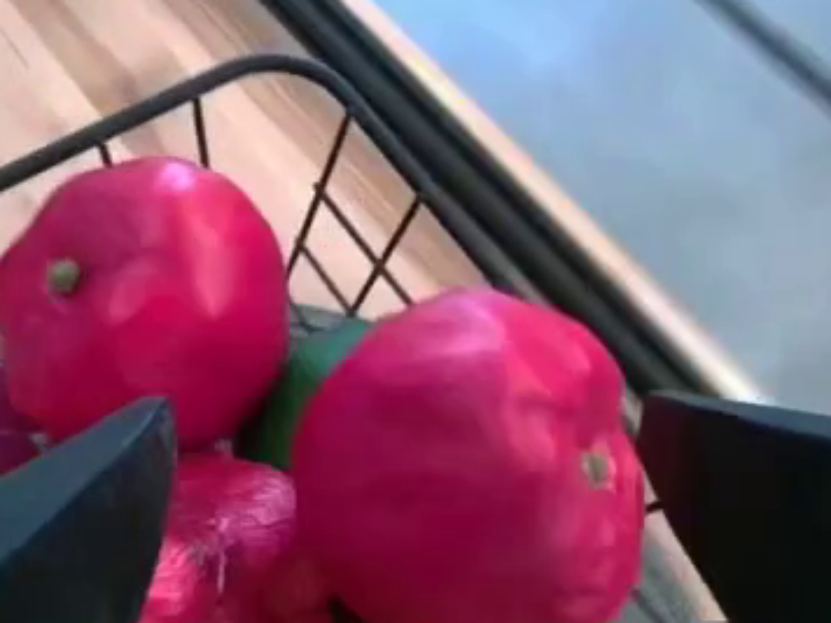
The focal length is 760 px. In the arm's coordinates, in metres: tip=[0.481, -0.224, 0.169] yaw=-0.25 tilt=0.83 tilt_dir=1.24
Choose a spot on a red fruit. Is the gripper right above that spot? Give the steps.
Red fruit: at (463, 465)
Going straight down, the gripper lands at: (386, 463)
Error right in the image: about 0.012 m
Error up in the image: about -0.001 m
Image right, in the arm's axes = (cos(yaw), sin(yaw)) = (cos(-0.25), sin(-0.25)) = (0.969, -0.247)
Image up, in the arm's axes = (-sin(yaw), cos(yaw)) = (0.247, 0.969)
Move = error right * image right + error up * image up = 0.012 * (0.969, -0.247) + (-0.001) * (0.247, 0.969) = (0.011, -0.004) m
New position = tip + move = (0.481, -0.224) + (0.011, -0.004) = (0.492, -0.228) m
Length of the move = sqrt(0.011^2 + (-0.004)^2) = 0.012 m
Lined up (within 0.02 m)? 0.012 < 0.02, so yes
